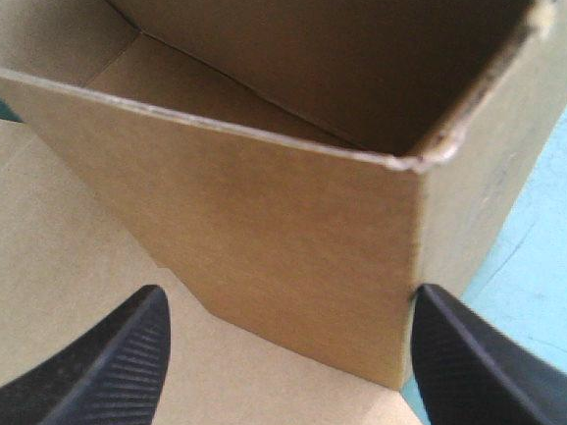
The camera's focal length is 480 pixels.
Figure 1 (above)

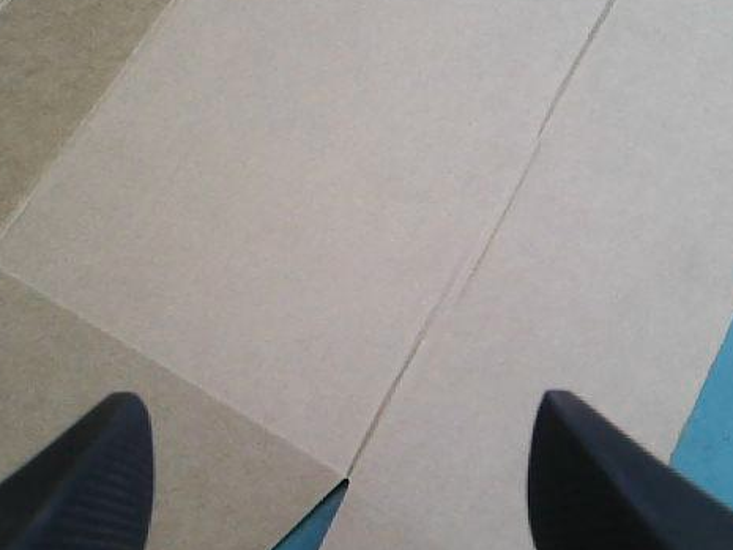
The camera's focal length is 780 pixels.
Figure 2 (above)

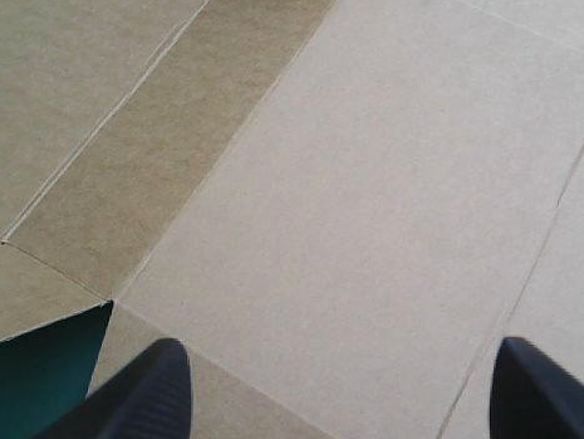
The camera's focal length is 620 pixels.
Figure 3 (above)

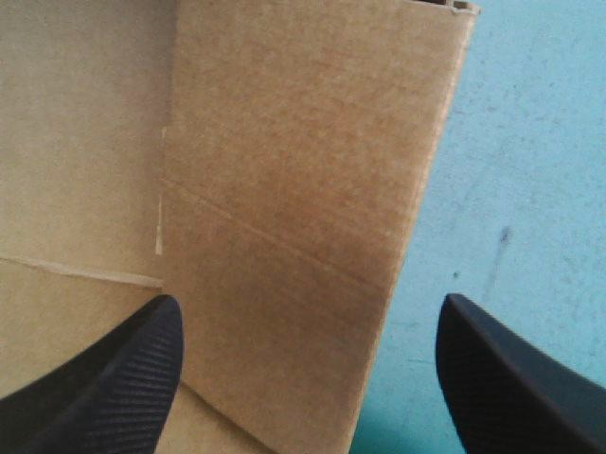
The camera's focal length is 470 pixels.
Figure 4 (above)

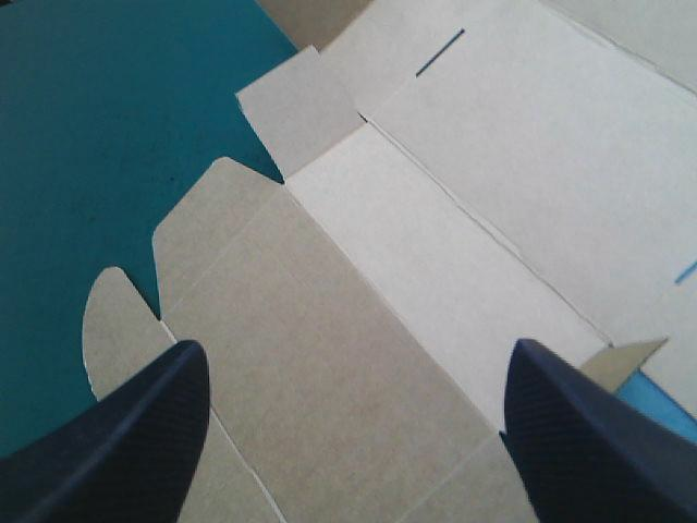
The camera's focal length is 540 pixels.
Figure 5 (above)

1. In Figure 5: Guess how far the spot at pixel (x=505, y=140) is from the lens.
45.2 cm
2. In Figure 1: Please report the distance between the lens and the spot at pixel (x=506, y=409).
7.6 cm
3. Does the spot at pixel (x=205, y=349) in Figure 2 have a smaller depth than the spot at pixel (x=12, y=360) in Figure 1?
No
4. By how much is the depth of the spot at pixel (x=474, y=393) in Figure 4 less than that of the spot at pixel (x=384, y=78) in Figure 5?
41.6 cm
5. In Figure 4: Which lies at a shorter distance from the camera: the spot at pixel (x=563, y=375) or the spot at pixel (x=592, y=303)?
The spot at pixel (x=563, y=375)
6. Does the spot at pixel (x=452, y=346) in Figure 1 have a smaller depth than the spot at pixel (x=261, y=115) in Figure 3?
Yes
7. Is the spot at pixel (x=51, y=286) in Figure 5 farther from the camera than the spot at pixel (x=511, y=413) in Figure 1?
Yes
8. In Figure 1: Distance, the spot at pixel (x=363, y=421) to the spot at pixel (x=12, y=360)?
18.8 cm
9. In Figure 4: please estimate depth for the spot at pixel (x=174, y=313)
11.4 cm
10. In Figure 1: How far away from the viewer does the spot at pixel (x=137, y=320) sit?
10.0 cm
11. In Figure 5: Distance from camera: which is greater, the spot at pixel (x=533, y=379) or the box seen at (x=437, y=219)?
The box seen at (x=437, y=219)
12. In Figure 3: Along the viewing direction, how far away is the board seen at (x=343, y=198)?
36.3 cm
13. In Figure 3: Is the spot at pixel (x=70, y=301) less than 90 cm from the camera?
Yes
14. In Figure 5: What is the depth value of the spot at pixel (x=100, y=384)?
53.2 cm
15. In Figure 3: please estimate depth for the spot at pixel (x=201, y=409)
32.2 cm
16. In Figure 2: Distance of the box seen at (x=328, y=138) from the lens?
35.3 cm
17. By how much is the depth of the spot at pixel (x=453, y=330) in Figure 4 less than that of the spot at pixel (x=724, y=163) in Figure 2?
23.0 cm
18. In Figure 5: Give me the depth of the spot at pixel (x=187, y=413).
10.8 cm
